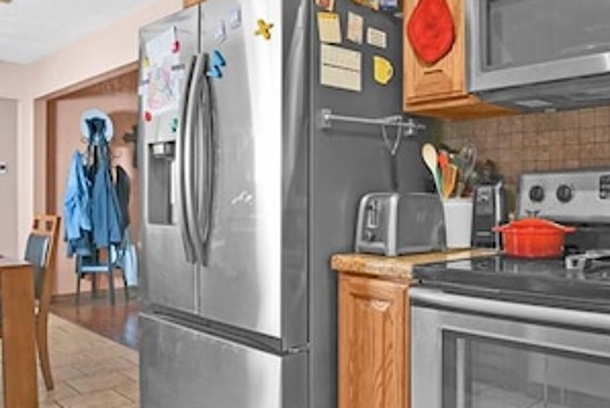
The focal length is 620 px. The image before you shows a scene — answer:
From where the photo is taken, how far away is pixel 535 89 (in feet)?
5.73

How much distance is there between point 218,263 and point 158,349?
551 mm

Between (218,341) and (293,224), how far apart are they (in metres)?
0.52

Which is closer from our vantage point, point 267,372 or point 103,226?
point 267,372

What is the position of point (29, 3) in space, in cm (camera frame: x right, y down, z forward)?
(-198, -146, 464)

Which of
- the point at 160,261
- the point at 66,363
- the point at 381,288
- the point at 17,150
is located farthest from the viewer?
the point at 17,150

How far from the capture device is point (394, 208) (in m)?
1.89

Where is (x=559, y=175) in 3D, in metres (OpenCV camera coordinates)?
(0.83, -0.09, 1.95)

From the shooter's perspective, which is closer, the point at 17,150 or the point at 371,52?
the point at 371,52

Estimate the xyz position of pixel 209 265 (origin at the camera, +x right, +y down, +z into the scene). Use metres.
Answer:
(-0.31, 0.20, 2.13)

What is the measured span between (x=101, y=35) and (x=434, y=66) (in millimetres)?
4185

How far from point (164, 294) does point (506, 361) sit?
134cm

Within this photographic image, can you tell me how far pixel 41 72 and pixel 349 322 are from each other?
5921 millimetres

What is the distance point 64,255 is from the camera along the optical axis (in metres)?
6.66

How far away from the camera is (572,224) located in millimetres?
1900

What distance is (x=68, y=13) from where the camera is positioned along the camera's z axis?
16.1 ft

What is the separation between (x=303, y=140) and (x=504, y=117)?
2.59 feet

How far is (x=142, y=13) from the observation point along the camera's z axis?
4.81 metres

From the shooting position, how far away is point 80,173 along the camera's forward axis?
5873 mm

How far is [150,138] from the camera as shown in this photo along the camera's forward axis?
245 centimetres

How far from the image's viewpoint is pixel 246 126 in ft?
6.52

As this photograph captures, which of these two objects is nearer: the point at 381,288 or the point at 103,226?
the point at 381,288

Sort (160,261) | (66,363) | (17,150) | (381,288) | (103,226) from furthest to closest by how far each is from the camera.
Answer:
(17,150)
(103,226)
(66,363)
(160,261)
(381,288)
